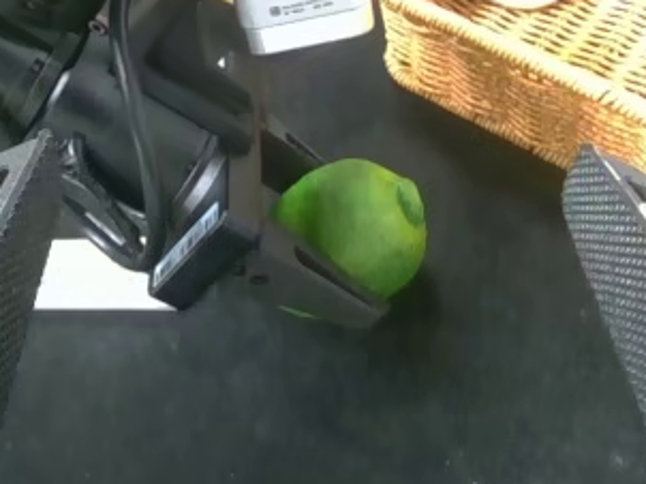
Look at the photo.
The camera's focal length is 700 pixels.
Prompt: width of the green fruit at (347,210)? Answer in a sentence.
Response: Width-wise, the green fruit at (347,210) comes in at 2.3 inches.

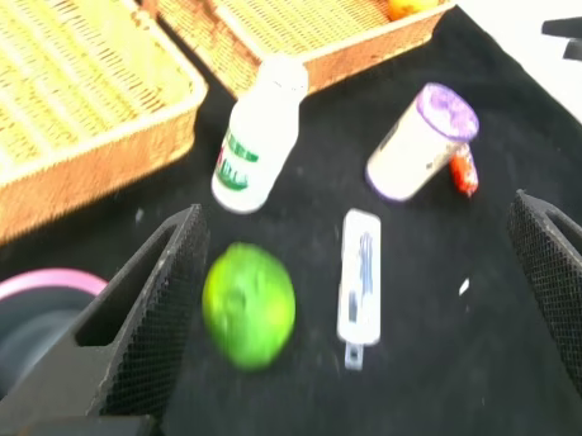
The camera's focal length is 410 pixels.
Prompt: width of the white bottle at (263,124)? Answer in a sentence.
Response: Width-wise, the white bottle at (263,124) comes in at 1.9 inches.

